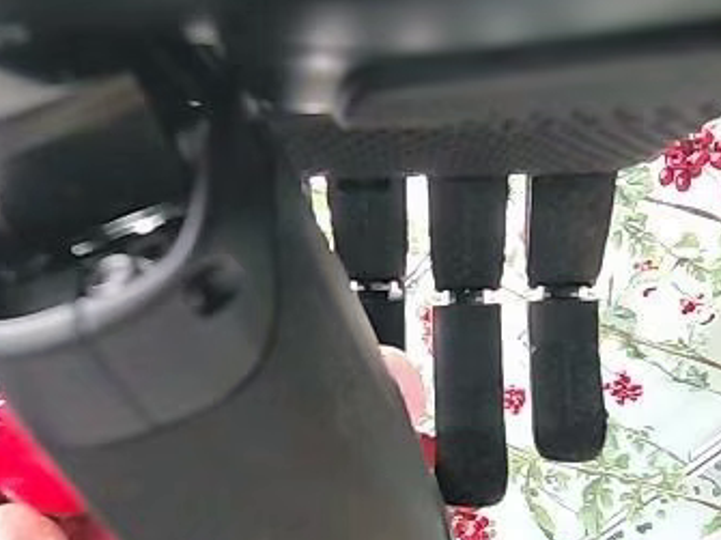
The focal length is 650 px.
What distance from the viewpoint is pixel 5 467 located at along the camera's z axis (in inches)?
3.88

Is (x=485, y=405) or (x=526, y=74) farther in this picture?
(x=485, y=405)

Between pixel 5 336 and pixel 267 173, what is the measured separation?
27mm

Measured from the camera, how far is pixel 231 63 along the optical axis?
5.8 cm

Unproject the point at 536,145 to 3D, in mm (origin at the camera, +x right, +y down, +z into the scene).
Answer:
(22, -15, 81)

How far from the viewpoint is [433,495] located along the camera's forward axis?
82 mm

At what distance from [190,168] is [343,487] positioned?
36 mm

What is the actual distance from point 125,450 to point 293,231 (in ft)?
0.088

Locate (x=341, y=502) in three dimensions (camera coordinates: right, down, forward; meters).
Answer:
(-0.002, 0.026, 0.069)

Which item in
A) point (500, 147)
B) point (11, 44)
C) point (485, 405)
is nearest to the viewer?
point (11, 44)

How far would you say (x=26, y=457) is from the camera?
9.7 centimetres

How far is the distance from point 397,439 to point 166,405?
27 millimetres

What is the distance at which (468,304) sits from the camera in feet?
0.523

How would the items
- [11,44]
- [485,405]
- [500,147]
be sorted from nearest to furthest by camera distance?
[11,44]
[500,147]
[485,405]

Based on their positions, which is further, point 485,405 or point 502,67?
point 485,405

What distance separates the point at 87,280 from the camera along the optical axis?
5.8 cm

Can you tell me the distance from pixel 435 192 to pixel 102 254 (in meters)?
0.091

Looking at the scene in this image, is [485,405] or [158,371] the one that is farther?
[485,405]

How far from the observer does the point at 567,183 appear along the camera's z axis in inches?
5.29

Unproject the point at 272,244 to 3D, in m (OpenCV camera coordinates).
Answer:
(-0.008, -0.002, 0.059)

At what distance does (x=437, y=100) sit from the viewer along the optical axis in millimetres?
60

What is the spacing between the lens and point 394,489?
0.240 feet
